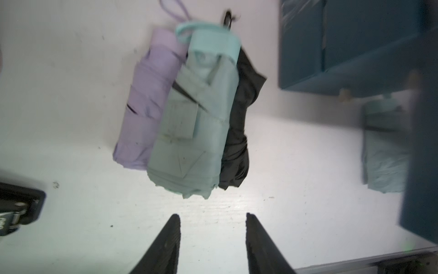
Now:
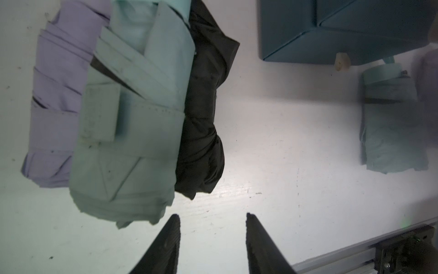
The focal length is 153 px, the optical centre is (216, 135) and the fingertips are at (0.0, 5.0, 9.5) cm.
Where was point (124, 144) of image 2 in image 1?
[194, 142]
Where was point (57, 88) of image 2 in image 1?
[145, 101]
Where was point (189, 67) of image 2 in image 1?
[234, 94]
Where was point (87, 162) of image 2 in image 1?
[167, 152]
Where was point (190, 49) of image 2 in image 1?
[236, 82]
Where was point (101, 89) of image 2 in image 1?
[183, 105]
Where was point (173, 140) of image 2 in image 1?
[222, 142]
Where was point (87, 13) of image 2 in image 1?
[167, 53]
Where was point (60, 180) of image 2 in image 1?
[137, 164]
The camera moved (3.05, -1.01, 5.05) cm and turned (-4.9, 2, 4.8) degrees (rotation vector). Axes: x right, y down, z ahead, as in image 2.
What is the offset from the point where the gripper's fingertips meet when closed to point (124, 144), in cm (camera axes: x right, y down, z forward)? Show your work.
Same point in image 1: (194, 142)
Lens distortion: small
With the camera's turn undone = (194, 142) rotated by (4.9, -2, -4.8) degrees = (189, 131)
Parallax in x = 189 - 124 = 65 px
Pixels from centre = 189 - 216 = -27 px
Depth = (focal length * move right - pixels from centre * move ahead) / parallax = (153 * 3.05 - (-27) * 5.05) / 65 = (466.65 - (-136.35)) / 65 = 603 / 65 = 9.3 cm
Right of the camera = (x - centre x) * depth / focal length = (124 - 216) * 9.3 / 153 = -5.6 cm
Down from the camera = (y - centre y) * depth / focal length = (144 - 135) * 9.3 / 153 = 0.5 cm
From the fingertips = (right, down, depth) - fingertips = (-5.6, 0.5, 9.3) - (0.0, 5.0, 9.5) = (-5.6, -4.5, -0.2) cm
Between the fingers? no
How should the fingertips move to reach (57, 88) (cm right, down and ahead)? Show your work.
Same point in image 1: (145, 101)
Lens distortion: small
With the camera's turn undone = (145, 101) rotated by (4.9, -2, -4.8) degrees = (133, 93)
Parallax in x = 133 - 57 = 76 px
Pixels from centre = 133 - 216 = -83 px
Depth = (focal length * move right - pixels from centre * move ahead) / parallax = (153 * 3.05 - (-83) * 5.05) / 76 = (466.65 - (-419.15)) / 76 = 885.8 / 76 = 11.7 cm
Right of the camera ≈ -12.1 cm
Down from the camera ≈ -3.3 cm
From the fingertips = (right, down, depth) - fingertips = (-12.1, -3.3, 11.7) - (0.0, 5.0, 9.5) = (-12.1, -8.3, 2.2) cm
Between the fingers? no
